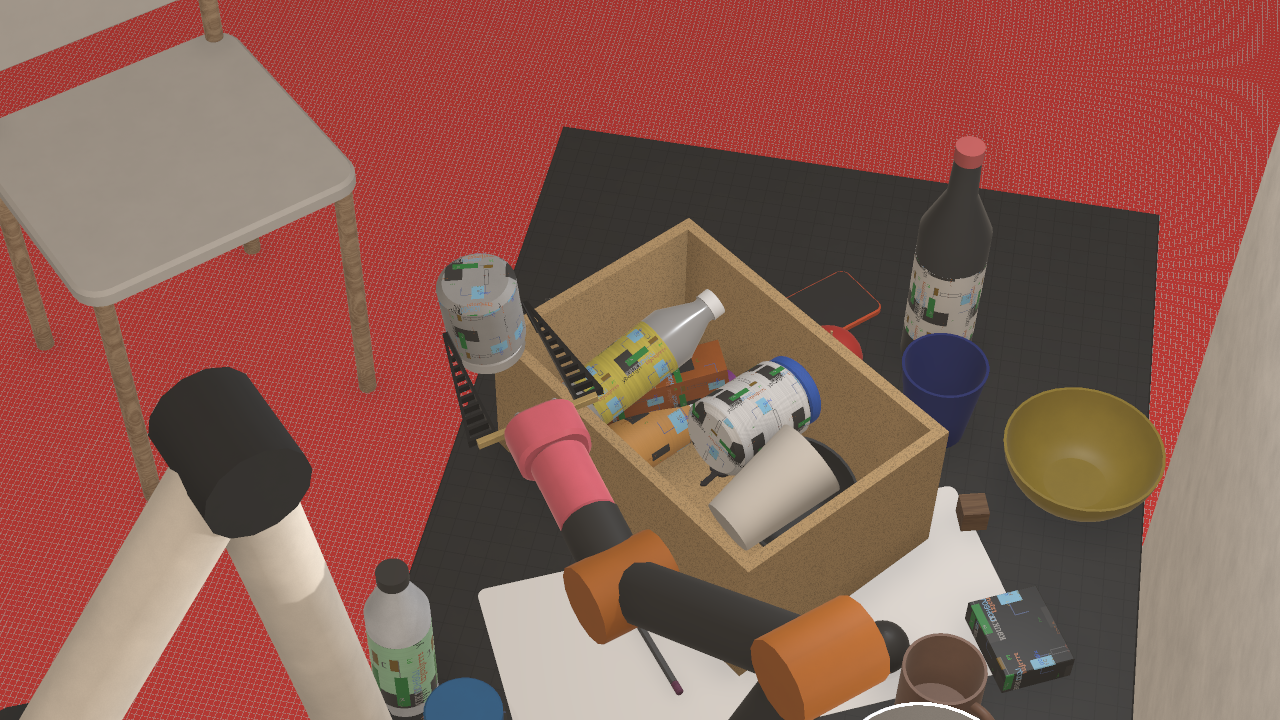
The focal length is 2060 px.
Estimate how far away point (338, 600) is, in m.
1.491
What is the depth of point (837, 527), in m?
1.938
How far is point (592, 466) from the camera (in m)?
1.738
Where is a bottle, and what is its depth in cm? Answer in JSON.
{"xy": [951, 253], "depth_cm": 211.8}
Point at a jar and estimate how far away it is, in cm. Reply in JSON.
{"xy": [482, 312], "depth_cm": 181.0}
